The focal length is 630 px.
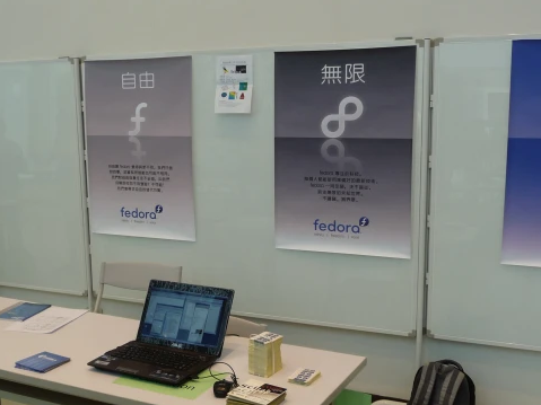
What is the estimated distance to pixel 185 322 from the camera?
2261mm

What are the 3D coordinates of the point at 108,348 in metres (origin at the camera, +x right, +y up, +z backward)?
(-0.61, -0.55, -2.34)

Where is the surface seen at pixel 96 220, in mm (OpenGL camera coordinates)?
(-1067, -112, -3858)

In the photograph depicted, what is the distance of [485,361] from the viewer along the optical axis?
3087mm

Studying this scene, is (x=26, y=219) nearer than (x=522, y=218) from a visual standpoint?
No

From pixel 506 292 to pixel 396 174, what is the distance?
2.53 ft

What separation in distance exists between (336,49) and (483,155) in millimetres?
882

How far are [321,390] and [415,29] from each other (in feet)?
6.09

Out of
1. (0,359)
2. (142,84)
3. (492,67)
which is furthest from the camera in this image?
(142,84)

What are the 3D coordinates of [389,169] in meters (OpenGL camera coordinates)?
(0.58, 0.16, -3.08)

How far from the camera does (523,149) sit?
9.38ft

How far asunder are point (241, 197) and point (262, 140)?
341 millimetres

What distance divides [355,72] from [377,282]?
1061 millimetres

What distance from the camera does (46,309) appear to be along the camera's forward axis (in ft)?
9.15

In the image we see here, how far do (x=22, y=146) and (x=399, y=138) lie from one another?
243cm

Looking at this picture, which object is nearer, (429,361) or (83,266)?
(429,361)

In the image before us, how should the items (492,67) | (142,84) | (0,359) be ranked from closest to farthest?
(0,359), (492,67), (142,84)

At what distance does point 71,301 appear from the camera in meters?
4.05

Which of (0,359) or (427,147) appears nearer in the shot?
(0,359)

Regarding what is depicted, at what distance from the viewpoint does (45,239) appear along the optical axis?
4.04 meters

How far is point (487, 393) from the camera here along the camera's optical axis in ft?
10.2

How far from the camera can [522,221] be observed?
2.89 meters

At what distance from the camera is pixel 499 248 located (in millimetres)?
2949
